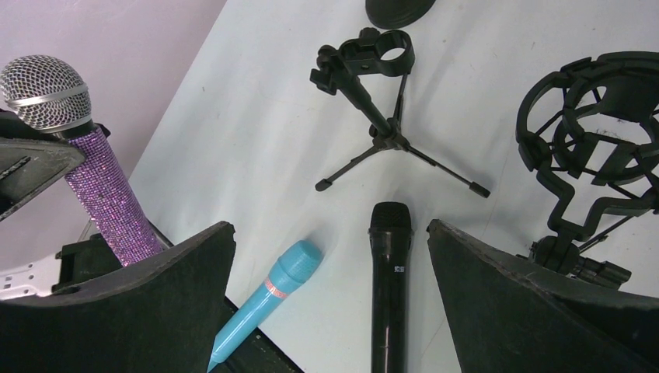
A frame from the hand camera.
**Check whether the black microphone at 390,232 lies right of the TCP.**
Yes

**Please identify which of the tripod and the purple microphone at 42,85 is closest to the gripper fingertips.**
The tripod

**Along the gripper's forward direction, how far do the fingertips have left to the cyan microphone at 298,262?**
0.104 m

**How far left or right should I steer the arm to line up with the cyan microphone at 298,262?**
Left 0.040 m

**Along the approach axis only, how far from the fingertips to the black microphone at 390,232?**
0.105 m

